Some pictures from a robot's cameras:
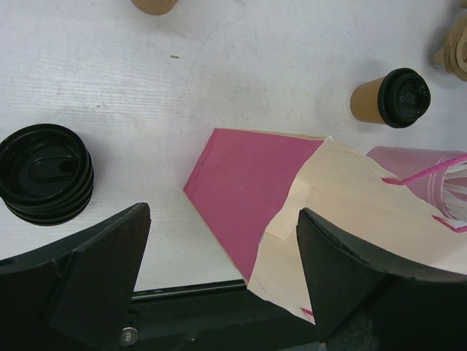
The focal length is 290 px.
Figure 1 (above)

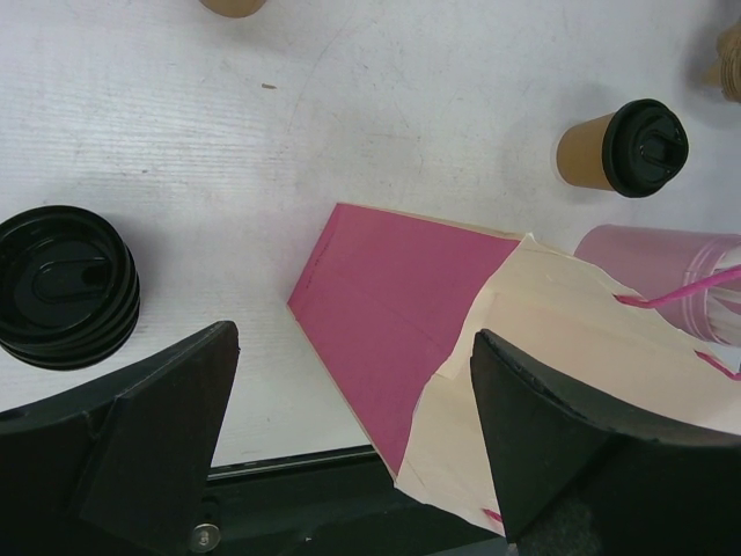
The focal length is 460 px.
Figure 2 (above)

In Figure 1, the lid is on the right.
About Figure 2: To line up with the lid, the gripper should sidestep left.
